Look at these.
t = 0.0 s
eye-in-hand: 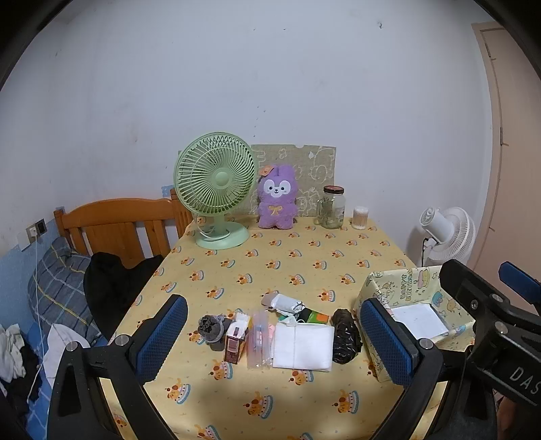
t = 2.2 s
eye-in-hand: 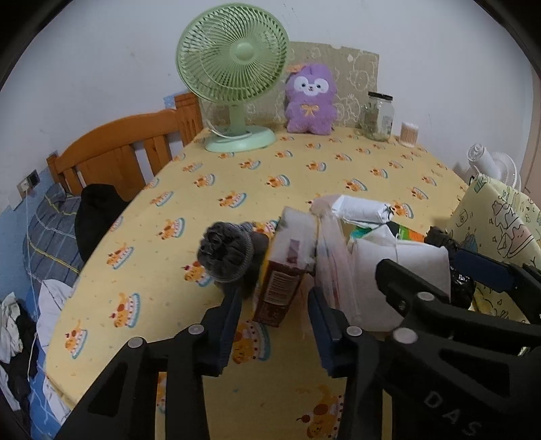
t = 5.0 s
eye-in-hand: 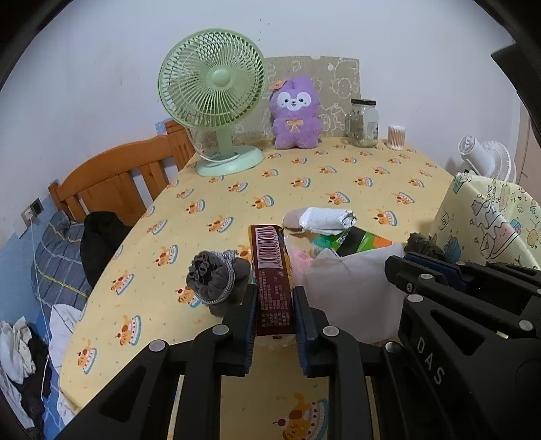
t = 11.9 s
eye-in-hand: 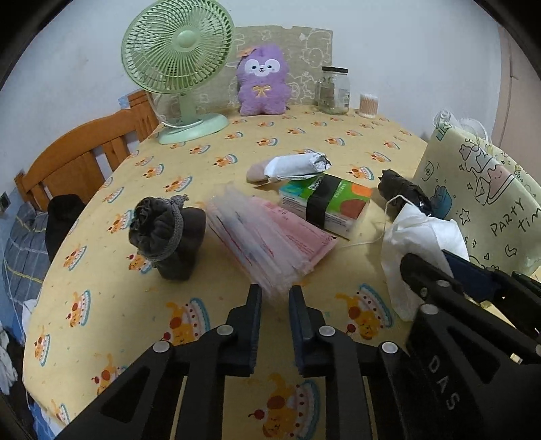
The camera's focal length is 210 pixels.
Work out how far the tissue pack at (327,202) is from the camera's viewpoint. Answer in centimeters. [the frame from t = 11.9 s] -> 16.3 cm
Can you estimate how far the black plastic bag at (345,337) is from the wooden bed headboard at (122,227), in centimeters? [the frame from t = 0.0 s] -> 96.5 cm
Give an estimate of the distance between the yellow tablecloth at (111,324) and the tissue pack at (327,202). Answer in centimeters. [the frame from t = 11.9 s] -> 19.8 cm
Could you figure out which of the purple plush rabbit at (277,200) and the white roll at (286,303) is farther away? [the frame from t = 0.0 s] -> the purple plush rabbit
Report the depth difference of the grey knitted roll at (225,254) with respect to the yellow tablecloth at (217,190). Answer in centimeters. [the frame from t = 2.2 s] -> -15.9 cm
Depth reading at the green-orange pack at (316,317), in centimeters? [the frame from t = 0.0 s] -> 32.7 cm
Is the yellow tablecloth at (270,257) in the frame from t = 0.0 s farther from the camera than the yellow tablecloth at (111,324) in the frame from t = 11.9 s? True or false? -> true
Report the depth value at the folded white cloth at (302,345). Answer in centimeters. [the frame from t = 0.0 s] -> 26.6 cm
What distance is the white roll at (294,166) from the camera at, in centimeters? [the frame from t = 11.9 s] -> 18.0 cm
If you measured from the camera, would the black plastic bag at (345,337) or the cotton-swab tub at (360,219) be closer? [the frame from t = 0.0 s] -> the black plastic bag
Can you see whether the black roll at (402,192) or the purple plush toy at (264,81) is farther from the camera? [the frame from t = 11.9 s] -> the purple plush toy
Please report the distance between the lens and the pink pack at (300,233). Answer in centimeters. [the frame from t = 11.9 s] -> 15.8 cm
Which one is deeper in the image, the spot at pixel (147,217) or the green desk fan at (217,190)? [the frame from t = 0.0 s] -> the spot at pixel (147,217)
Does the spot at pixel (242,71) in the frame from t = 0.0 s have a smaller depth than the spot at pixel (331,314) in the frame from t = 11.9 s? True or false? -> false
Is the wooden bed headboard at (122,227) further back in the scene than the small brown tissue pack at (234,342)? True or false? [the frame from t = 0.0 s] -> true
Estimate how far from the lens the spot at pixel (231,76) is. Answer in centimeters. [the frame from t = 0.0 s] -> 57.2 cm
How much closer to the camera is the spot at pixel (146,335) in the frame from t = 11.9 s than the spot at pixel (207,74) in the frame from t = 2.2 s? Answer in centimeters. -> 14.8 cm
